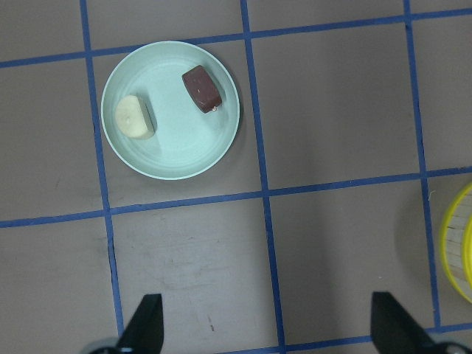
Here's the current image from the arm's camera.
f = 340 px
1. What is the projected distance from the fingertips to the pale green plate at x=178, y=155 along the approach direction? Measure in cm. Leave out the unit.
36.1
2. What is the projected distance from the fingertips to the dark reddish-brown bun at x=202, y=87 along the approach direction? Measure in cm. Leave out the unit.
32.8
3. What is the projected distance from the fingertips to the cream bun at x=135, y=116 along the approach direction? Measure in cm. Leave out the unit.
33.1
4. quick check: the pale green plate at x=178, y=155 left or right of the tool tip
left
5. The dark reddish-brown bun at x=202, y=87: left or right of the hand?
left
